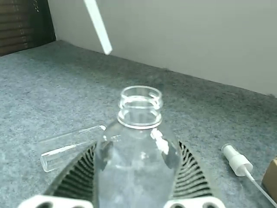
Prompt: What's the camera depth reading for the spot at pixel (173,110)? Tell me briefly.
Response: That's 37 cm.

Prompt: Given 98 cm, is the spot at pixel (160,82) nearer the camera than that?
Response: Yes.

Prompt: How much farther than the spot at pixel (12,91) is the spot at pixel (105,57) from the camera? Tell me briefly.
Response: Estimated 18 cm.

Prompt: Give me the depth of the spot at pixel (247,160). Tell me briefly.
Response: 27 cm.

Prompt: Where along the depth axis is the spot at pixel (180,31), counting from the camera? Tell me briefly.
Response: Roughly 46 cm from the viewpoint.

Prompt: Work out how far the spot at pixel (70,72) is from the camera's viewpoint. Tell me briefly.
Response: 51 cm, roughly.

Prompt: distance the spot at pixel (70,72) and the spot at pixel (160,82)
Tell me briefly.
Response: 24 cm

